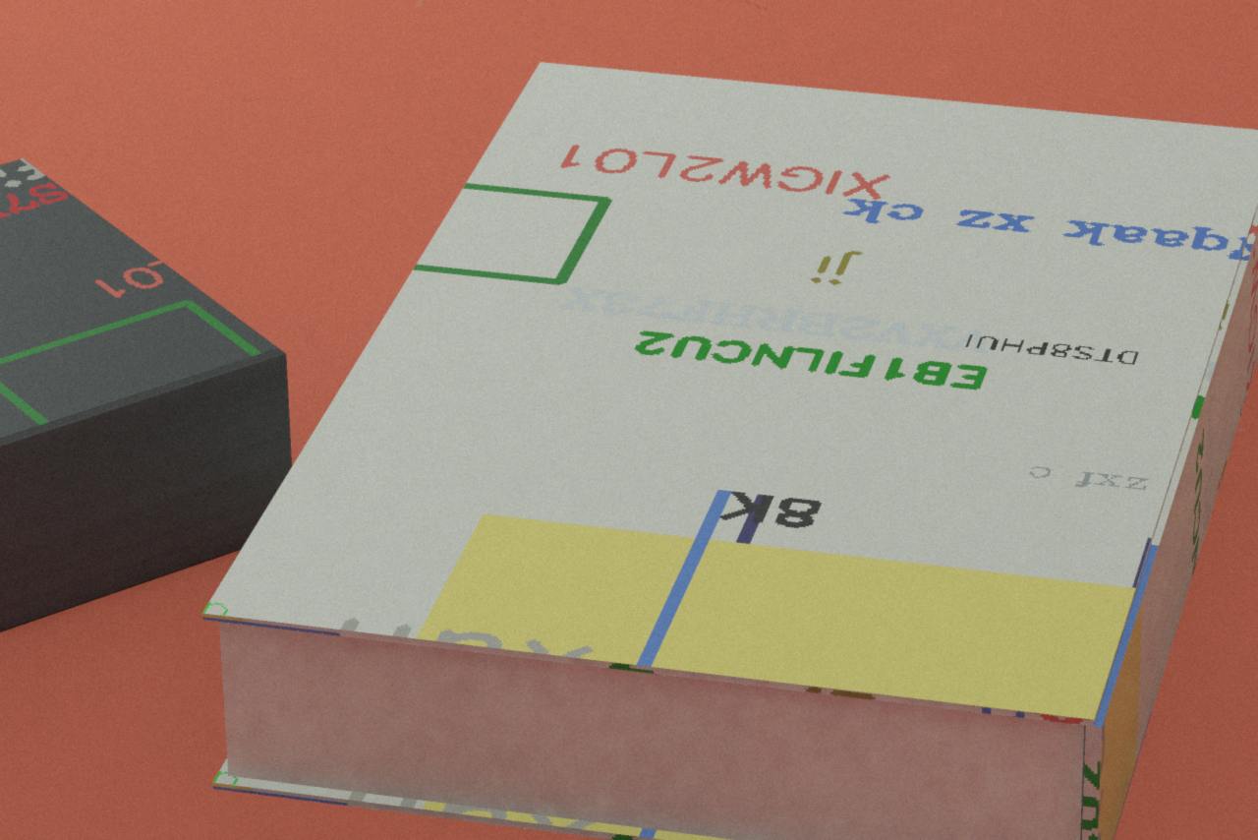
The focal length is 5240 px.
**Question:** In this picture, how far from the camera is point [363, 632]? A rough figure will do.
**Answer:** 67 cm.

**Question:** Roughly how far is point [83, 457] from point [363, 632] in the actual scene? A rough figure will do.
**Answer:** 7 cm.

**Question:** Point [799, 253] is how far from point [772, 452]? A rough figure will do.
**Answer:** 6 cm.

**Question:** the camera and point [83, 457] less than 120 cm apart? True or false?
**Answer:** True.

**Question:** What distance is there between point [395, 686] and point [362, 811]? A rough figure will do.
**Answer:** 2 cm.

